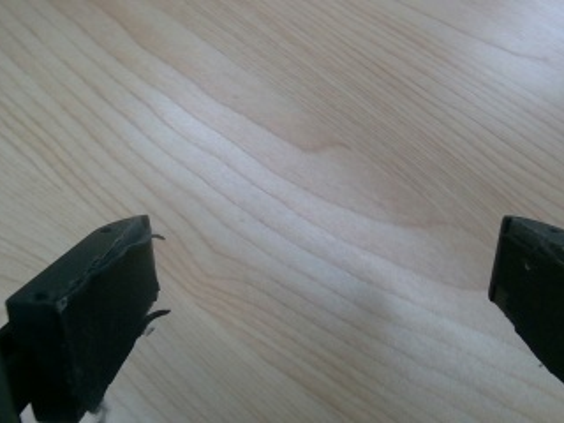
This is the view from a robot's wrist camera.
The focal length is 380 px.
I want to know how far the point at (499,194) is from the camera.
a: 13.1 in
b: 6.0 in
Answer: b
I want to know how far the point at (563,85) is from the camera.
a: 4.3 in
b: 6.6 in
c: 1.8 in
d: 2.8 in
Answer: b
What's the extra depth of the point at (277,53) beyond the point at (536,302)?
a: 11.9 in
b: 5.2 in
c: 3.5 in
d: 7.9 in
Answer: c
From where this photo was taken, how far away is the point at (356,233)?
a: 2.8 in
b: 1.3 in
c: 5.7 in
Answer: c
